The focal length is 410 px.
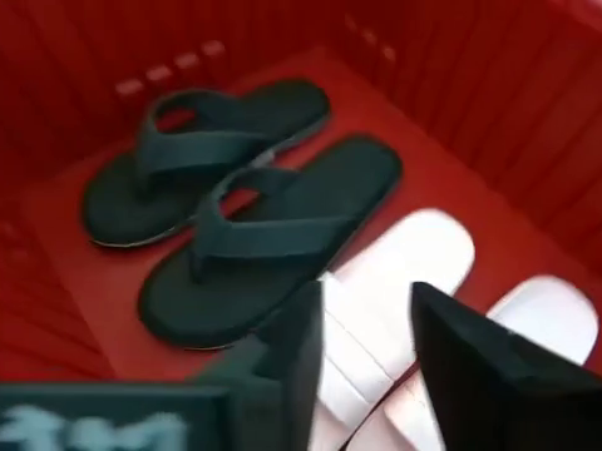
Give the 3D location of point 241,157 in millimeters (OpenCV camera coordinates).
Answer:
(-57, -66, 396)

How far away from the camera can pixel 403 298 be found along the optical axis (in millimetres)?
321

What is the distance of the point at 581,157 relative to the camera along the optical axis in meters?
0.32

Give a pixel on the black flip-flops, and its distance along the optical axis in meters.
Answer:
(237, 206), 0.407 meters

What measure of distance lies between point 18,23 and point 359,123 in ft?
1.04

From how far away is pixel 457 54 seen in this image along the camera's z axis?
36.4 centimetres

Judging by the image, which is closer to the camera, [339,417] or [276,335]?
[276,335]

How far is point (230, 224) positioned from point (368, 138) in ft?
0.61

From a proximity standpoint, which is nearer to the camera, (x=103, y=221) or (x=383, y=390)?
(x=383, y=390)

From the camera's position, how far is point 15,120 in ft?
1.19

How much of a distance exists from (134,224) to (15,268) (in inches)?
4.17

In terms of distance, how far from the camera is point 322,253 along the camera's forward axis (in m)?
0.36

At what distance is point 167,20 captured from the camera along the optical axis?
0.38 metres

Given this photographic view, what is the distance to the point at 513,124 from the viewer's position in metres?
0.35

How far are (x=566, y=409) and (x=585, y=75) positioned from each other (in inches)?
12.74

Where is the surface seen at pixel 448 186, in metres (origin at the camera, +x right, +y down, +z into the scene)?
(0.158, -0.042, 0.422)

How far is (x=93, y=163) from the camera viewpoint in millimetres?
433
